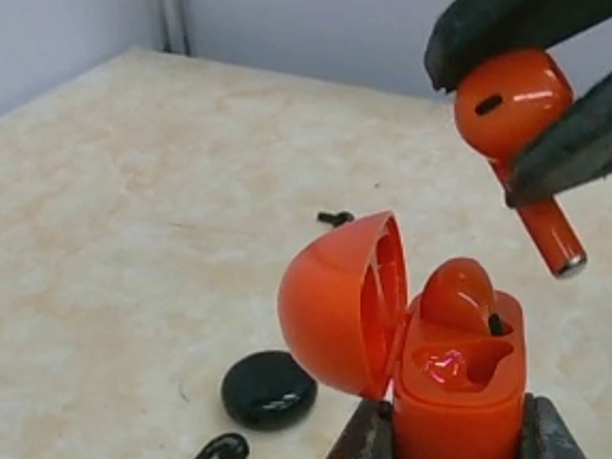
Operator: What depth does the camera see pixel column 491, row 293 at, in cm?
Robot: 13.9 cm
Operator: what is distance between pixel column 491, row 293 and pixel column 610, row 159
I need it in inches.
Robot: 1.4 in
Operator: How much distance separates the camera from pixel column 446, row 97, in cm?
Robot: 78.8 cm
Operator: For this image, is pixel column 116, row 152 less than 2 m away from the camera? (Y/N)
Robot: Y
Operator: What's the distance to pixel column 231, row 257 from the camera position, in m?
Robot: 0.567 m
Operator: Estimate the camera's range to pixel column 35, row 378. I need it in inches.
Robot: 18.7 in
